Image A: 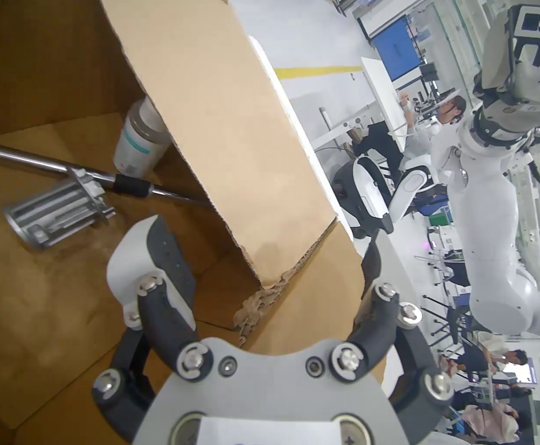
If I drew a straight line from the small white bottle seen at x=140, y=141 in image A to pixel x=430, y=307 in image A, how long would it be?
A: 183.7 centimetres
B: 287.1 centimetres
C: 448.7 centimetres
C: 448.7 centimetres
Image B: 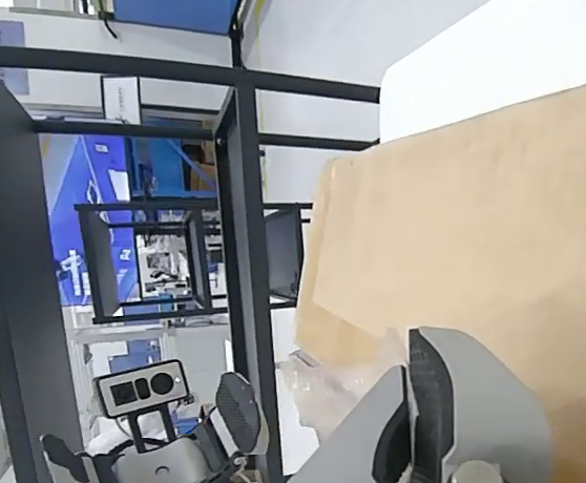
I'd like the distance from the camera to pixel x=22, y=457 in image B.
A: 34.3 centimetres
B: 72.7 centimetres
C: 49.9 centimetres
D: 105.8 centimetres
B: 72.7 centimetres
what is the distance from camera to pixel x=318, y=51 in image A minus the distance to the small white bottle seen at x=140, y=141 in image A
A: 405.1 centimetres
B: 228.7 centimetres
B: 228.7 centimetres
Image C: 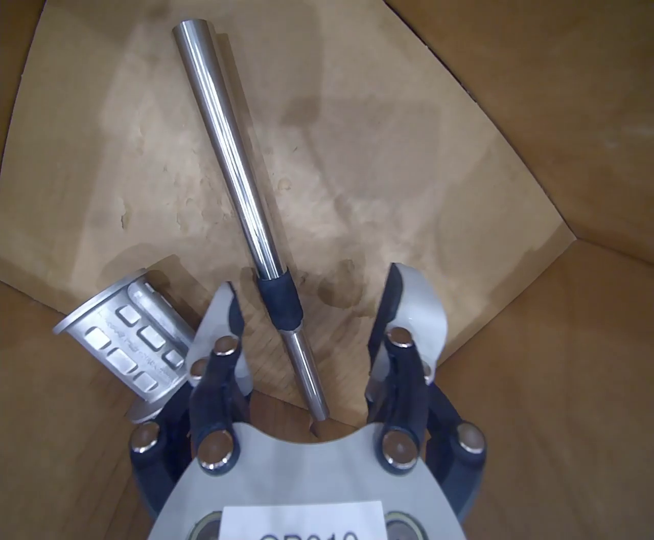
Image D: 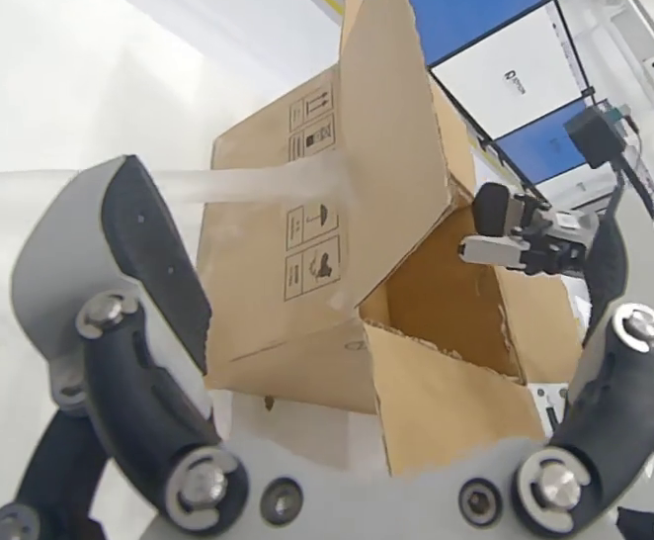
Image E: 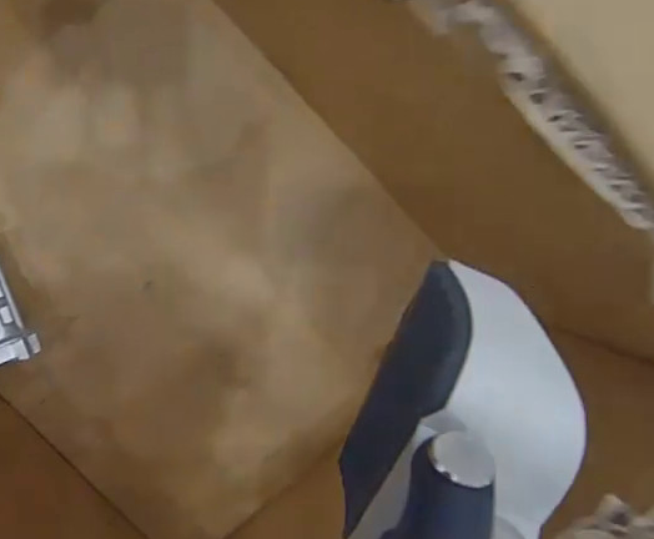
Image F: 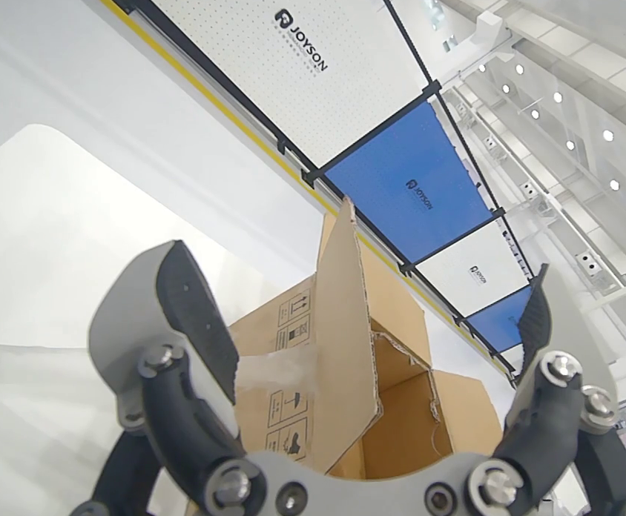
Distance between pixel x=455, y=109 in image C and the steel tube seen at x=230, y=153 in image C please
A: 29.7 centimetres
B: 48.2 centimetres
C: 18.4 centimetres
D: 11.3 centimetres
D: 11.3 centimetres
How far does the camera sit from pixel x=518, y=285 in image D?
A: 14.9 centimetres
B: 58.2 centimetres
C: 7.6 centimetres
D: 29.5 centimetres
B: 58.2 centimetres
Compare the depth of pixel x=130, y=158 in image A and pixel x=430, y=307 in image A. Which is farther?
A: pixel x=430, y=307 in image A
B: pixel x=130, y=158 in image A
A: pixel x=430, y=307 in image A
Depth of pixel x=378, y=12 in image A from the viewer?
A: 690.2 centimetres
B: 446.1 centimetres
B: 446.1 centimetres
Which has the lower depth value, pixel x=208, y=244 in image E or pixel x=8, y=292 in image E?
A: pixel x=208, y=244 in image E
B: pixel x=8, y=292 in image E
B: pixel x=8, y=292 in image E
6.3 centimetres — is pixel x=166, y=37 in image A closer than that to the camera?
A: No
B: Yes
A: No
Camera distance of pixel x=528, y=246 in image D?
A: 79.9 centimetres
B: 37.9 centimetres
B: 37.9 centimetres
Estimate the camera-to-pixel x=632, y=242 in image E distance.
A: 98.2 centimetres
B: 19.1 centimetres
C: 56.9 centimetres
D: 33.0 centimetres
B: 19.1 centimetres
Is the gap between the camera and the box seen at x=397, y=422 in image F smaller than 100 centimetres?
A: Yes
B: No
A: Yes
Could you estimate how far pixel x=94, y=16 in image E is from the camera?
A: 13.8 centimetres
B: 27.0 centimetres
B: 27.0 centimetres
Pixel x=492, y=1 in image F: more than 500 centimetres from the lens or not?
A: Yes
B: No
A: Yes
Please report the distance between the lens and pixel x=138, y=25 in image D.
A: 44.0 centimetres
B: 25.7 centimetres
A: 44.0 centimetres
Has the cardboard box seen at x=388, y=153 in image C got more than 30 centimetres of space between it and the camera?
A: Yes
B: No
B: No
